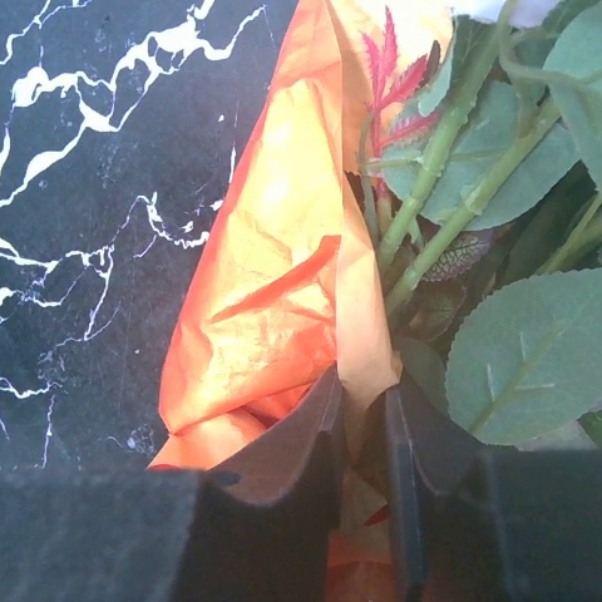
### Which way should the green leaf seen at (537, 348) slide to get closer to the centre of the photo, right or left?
left

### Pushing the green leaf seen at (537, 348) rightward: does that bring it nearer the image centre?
no

